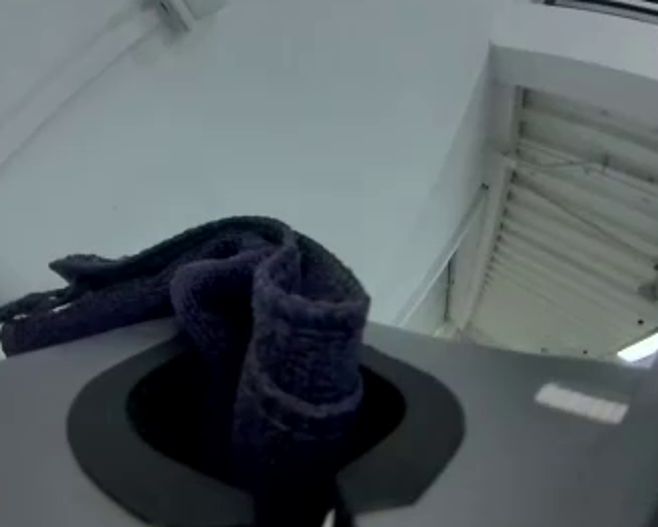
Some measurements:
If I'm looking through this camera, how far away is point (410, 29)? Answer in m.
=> 0.674m
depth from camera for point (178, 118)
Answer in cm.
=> 38.2cm
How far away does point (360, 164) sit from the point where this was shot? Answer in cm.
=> 81.2cm
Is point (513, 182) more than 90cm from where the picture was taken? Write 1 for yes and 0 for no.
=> 1
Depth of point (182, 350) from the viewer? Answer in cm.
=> 8.2cm
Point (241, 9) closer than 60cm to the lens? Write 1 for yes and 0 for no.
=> 1
